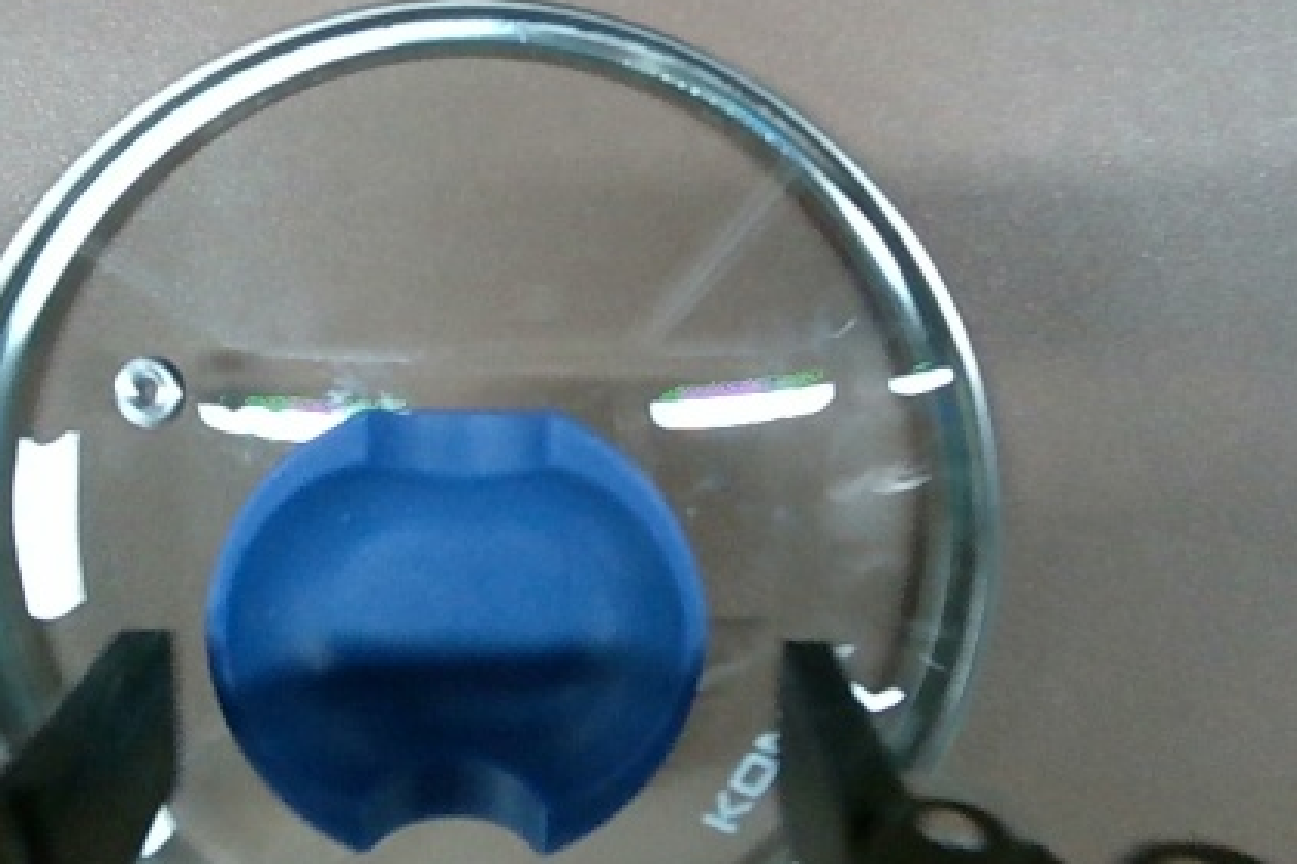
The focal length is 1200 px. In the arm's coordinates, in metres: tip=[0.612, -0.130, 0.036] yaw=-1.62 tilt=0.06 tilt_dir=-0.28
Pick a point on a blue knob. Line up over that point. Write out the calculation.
Blue knob: at (456, 614)
Where the gripper would land: (476, 724)
Gap right in the image ~ -0.001 m
Gap up in the image ~ 0.021 m
Image right, in the arm's axes = (cos(yaw), sin(yaw)) = (cos(-1.62), sin(-1.62)) = (-0.049, -0.999)
Image up, in the arm's axes = (-sin(yaw), cos(yaw)) = (0.999, -0.049)
Move = gap right * image right + gap up * image up = -0.001 * (-0.049, -0.999) + 0.021 * (0.999, -0.049) = (0.021, 0.000) m
New position = tip + move = (0.612, -0.130) + (0.021, 0.000) = (0.633, -0.130) m
Length of the move = sqrt(0.021**2 + 0.000**2) = 0.021 m
Lined up before moving (within 0.02 m)? 0.021 >= 0.02, so no
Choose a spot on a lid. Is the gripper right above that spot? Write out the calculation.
Lid: at (462, 357)
Where the gripper would land: (476, 724)
Gap right in the image ~ -0.003 m
Gap up in the image ~ 0.046 m
Image right, in the arm's axes = (cos(yaw), sin(yaw)) = (cos(-1.62), sin(-1.62)) = (-0.049, -0.999)
Image up, in the arm's axes = (-sin(yaw), cos(yaw)) = (0.999, -0.049)
Move = gap right * image right + gap up * image up = -0.003 * (-0.049, -0.999) + 0.046 * (0.999, -0.049) = (0.046, 0.001) m
New position = tip + move = (0.612, -0.130) + (0.046, 0.001) = (0.658, -0.129) m
Length of the move = sqrt(0.046**2 + 0.001**2) = 0.046 m
Lined up (within 0.02 m)? 0.046 >= 0.02, so no
